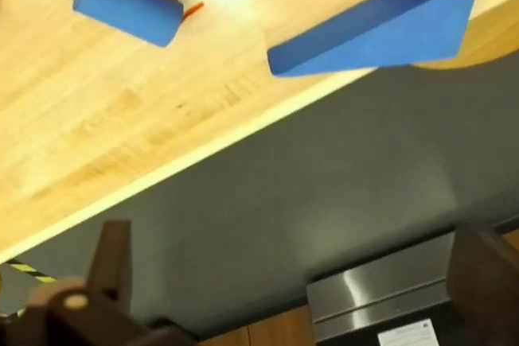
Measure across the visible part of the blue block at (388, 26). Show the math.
Physical size ≈ 13.0 cm
Edge pixels: (296, 36), (469, 18)
Size in pixels = √((469 − 296)² + (36 − 18)²) = 174 px
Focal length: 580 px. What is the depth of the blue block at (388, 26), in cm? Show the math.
Distance from the camera = focal length × physical size ÷ size in pixels = 580 × 13.0 ÷ 174 = 43.3 cm
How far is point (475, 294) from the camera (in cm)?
14.6
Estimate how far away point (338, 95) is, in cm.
183.7
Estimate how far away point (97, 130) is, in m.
0.57
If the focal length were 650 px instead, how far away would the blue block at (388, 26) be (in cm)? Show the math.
Distance from the camera = focal length × physical size ÷ size in pixels = 650 × 13.0 ÷ 174 = 48.6 cm
